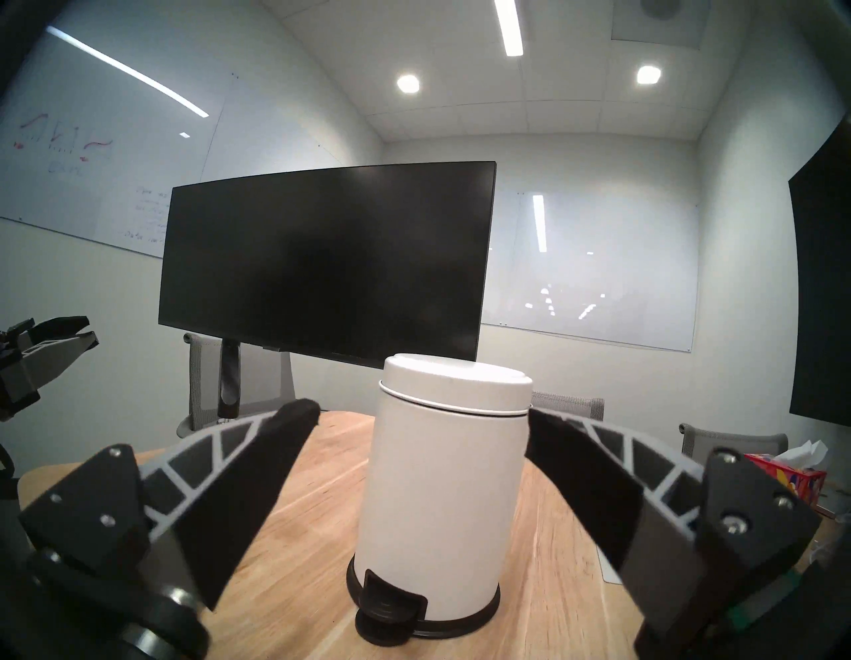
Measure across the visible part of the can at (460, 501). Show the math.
True size ≈ 15.4 cm
Edges: (365, 486), (515, 511)
Apparent size = √((515 - 365)² + (511 - 486)²) = 152 px
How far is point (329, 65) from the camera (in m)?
2.42
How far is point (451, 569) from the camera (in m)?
0.28
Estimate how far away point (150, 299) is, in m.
1.53
